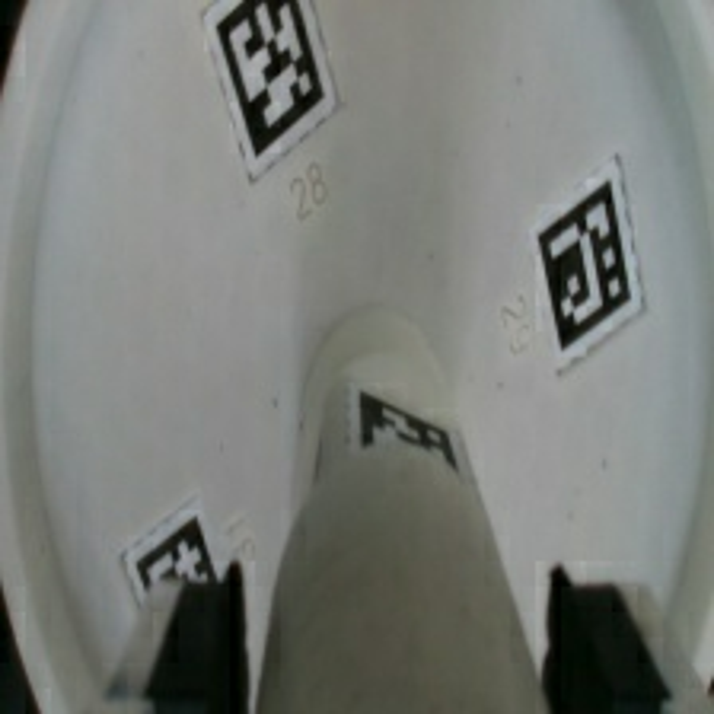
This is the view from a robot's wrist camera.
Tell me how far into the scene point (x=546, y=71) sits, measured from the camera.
Roughly 12.8 centimetres.
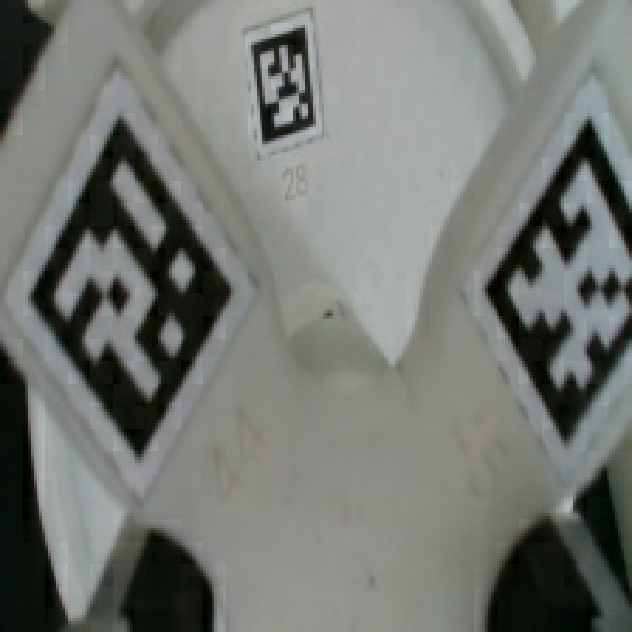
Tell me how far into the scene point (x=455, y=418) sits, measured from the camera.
Roughly 6.6 centimetres.
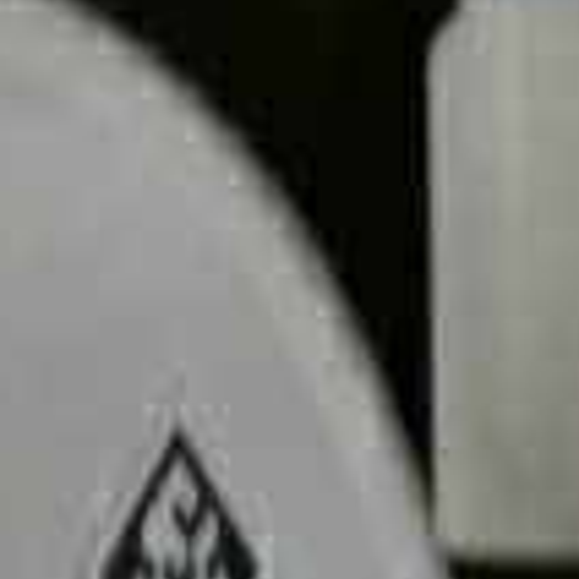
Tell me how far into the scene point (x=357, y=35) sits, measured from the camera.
Roughly 14.2 centimetres.
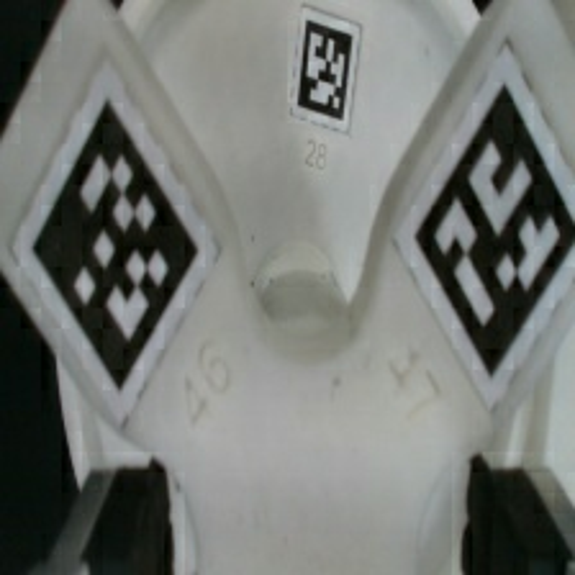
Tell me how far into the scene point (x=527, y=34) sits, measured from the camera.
Roughly 6.7 centimetres.
